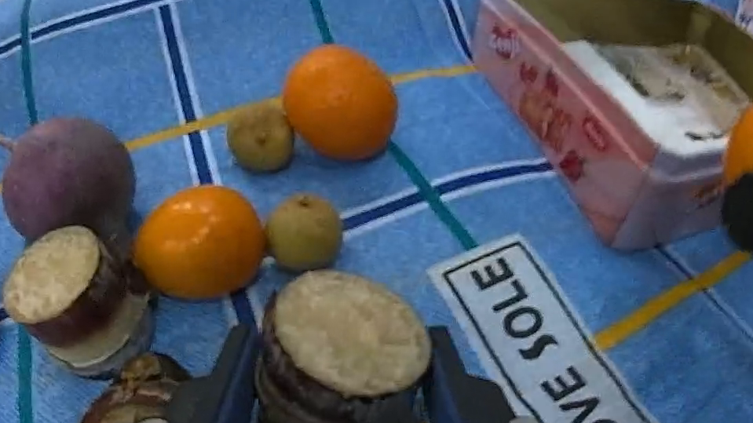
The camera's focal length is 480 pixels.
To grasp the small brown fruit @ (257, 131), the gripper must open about 1.0 inches.
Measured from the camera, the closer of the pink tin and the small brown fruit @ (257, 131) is the pink tin.
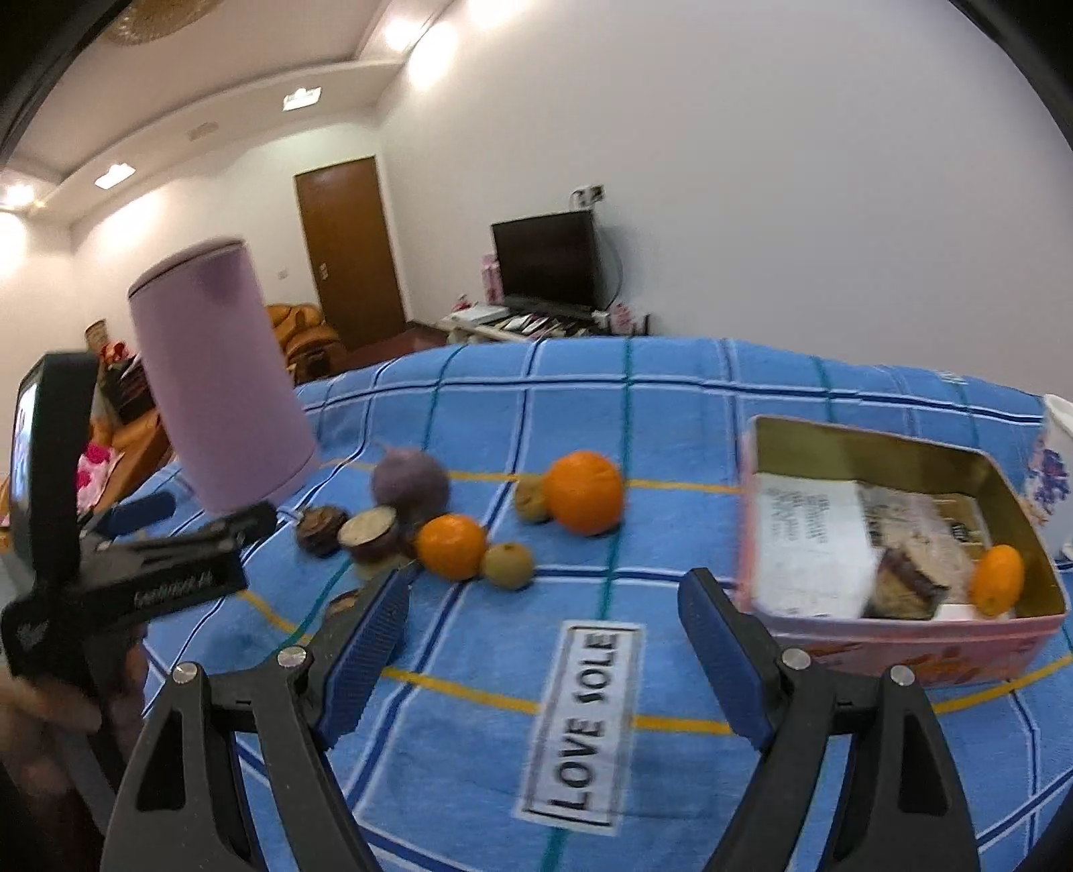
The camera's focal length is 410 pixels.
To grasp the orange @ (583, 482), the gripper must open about 1.7 inches.
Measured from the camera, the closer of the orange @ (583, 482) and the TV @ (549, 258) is the orange.
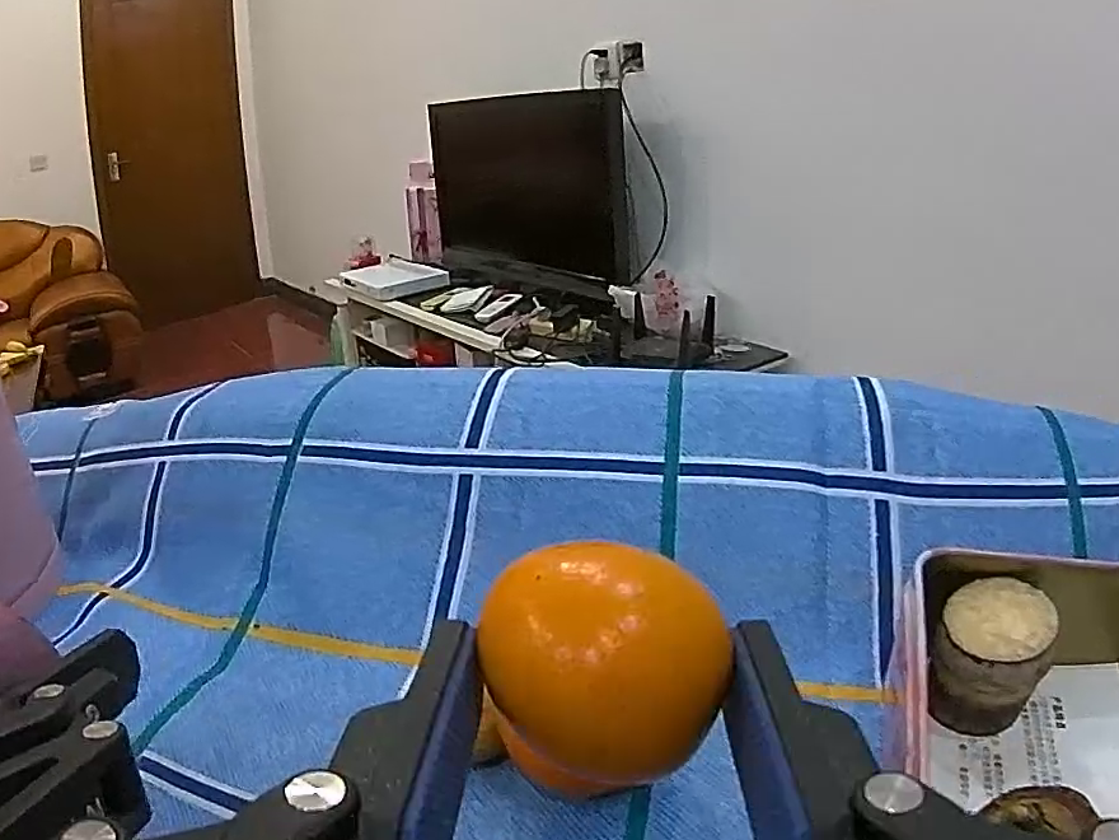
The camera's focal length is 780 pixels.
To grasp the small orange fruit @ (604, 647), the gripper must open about 1.4 inches.
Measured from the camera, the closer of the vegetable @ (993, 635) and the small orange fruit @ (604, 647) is the small orange fruit.
